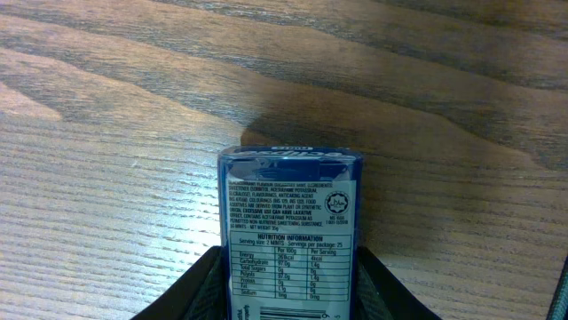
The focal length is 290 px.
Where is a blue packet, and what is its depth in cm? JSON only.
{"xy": [290, 186], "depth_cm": 7.5}
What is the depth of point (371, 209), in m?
0.098
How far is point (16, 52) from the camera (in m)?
0.100
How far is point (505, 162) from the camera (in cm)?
9.1
